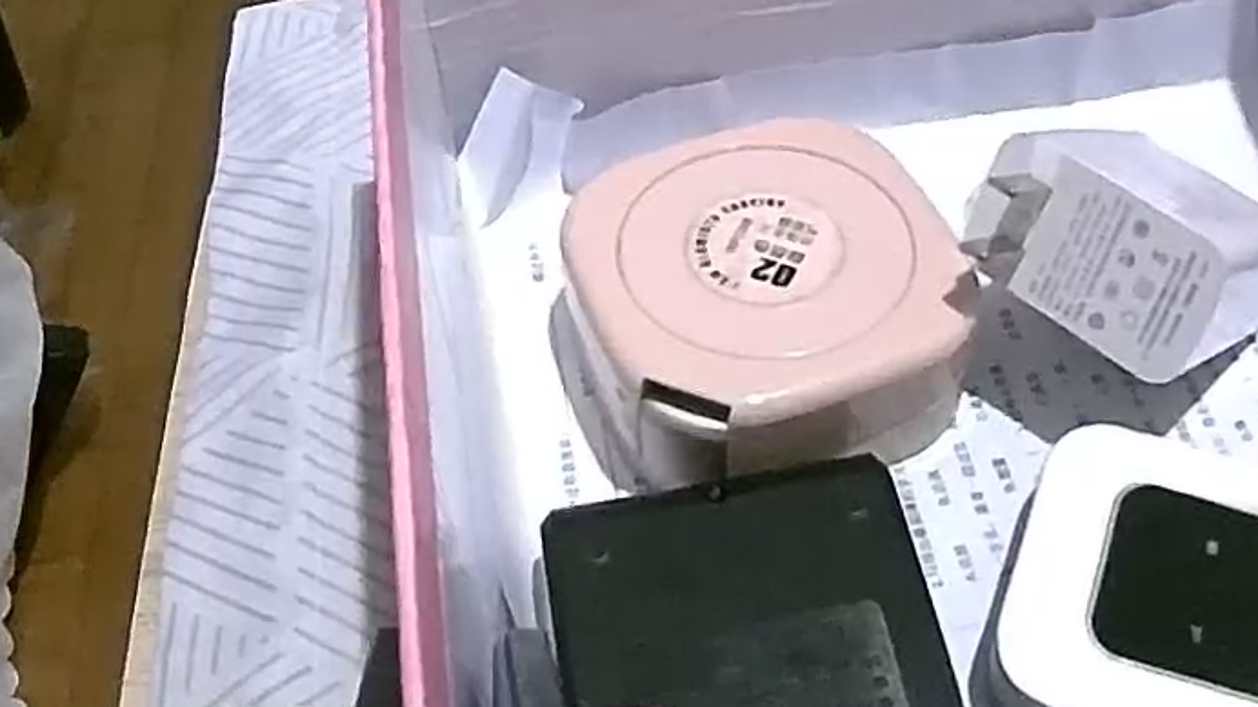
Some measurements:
Input: width check, the pink rounded compact case located at <768, 284> vs 0.04m: is it wider
(a) No
(b) Yes
Output: b
Input: From this vantage point, how far off is the pink rounded compact case located at <768, 284>?
(a) 0.235m
(b) 0.134m
(c) 0.410m
Output: a
